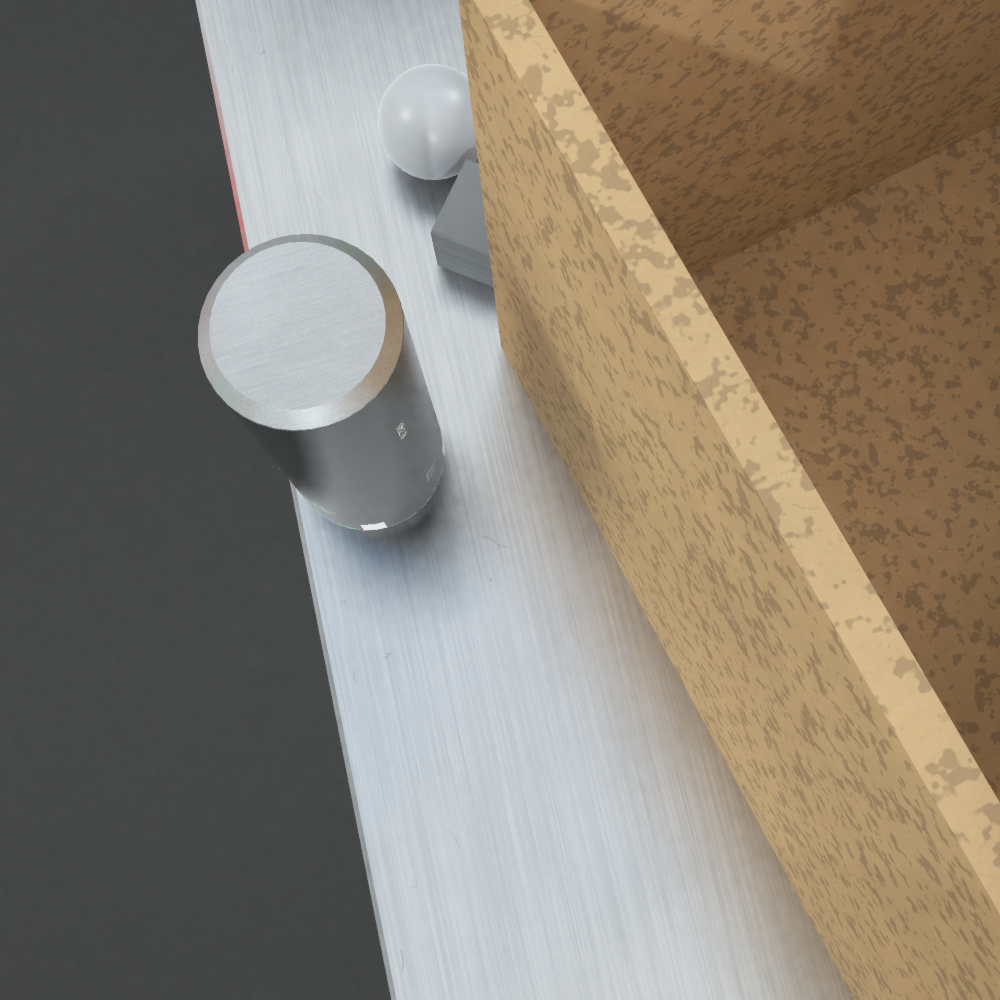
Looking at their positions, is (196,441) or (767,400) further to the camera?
(196,441)

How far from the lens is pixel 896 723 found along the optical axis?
219 millimetres

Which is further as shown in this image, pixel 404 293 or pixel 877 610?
pixel 404 293

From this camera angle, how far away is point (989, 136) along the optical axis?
47.6 cm

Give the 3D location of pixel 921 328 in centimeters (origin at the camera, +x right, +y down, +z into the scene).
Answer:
(14.8, -6.0, 46.1)

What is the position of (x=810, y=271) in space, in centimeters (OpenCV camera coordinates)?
(11.1, -8.1, 46.7)

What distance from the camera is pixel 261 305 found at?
0.33m

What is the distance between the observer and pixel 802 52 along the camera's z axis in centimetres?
34.4

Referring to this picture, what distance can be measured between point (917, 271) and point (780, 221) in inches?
2.07

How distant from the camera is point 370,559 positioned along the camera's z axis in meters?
0.45

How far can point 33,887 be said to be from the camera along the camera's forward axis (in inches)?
45.38

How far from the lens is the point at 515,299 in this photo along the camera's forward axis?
0.38m

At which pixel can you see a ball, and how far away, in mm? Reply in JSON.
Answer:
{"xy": [428, 122], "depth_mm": 449}

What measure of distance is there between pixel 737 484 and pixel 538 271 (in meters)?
0.11

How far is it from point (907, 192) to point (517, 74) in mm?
267

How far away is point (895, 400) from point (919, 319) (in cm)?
3.1

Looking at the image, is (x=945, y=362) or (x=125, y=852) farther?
(x=125, y=852)

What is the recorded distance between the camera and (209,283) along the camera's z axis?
4.177 feet
